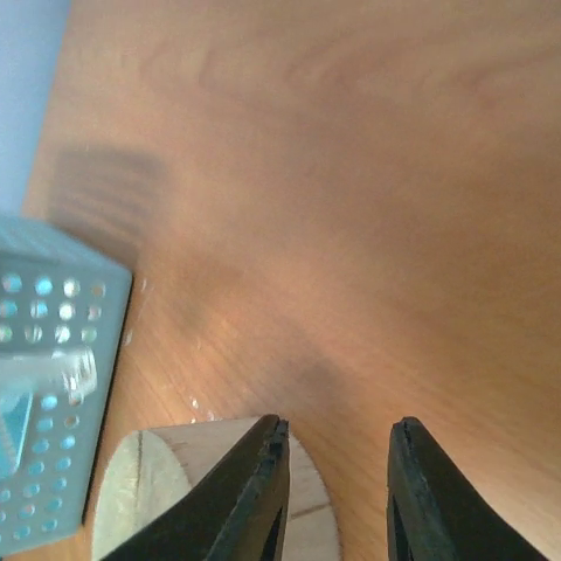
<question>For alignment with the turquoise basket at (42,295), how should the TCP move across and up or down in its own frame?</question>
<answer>left by 17.6 cm, down by 5.8 cm</answer>
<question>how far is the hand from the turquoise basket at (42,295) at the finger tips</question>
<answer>roughly 24.3 cm</answer>
